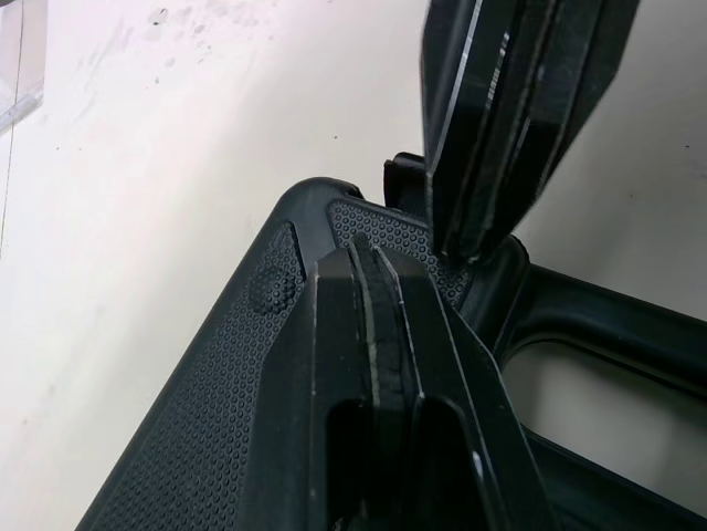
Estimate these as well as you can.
Given pixel column 175, row 29 and pixel column 573, row 114, return the one closer to the camera.
Pixel column 573, row 114.
Given pixel column 295, row 276 and pixel column 563, row 92, return the one closer to the camera.
Pixel column 563, row 92.
Find the real distance, not the image one, between pixel column 175, row 29 and pixel column 573, row 114.
About 14.5 inches.
i need the depth for pixel column 608, row 65
About 3.0 inches.
Not the pixel distance, the real one: how far is pixel column 608, row 65 from pixel column 284, row 335?
About 2.9 inches.
How far is pixel column 284, row 335 from where the picture was taken?
About 2.6 inches.
